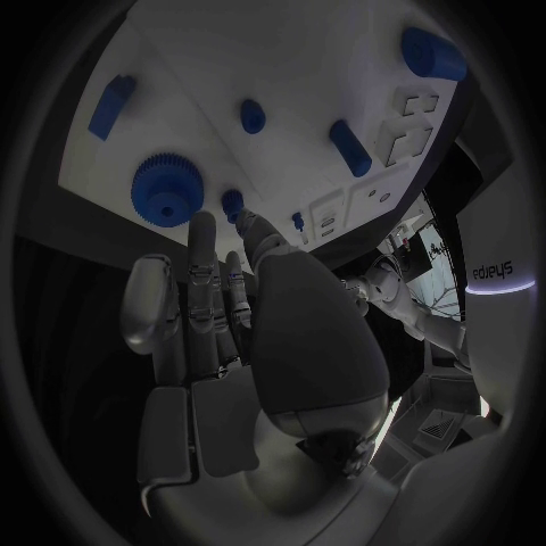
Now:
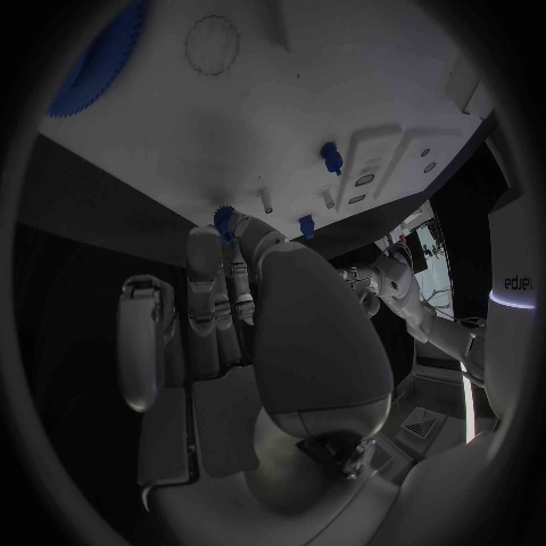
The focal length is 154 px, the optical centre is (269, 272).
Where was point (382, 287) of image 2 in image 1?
[370, 293]
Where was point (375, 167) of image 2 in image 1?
[333, 214]
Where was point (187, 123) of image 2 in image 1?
[220, 224]
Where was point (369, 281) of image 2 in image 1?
[357, 289]
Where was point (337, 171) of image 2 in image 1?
[300, 229]
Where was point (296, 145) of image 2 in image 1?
[275, 219]
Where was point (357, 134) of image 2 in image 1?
[312, 204]
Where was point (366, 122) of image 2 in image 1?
[316, 196]
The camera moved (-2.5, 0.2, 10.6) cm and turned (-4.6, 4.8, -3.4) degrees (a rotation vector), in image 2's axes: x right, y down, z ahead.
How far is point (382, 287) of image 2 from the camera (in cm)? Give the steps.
Match in image 1: (370, 293)
Lens distortion: too large to triangulate
Estimated depth ≈ 32.5 cm
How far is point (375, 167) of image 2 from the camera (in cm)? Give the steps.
Match in image 1: (333, 214)
Lens distortion: too large to triangulate
Estimated depth ≈ 12.6 cm
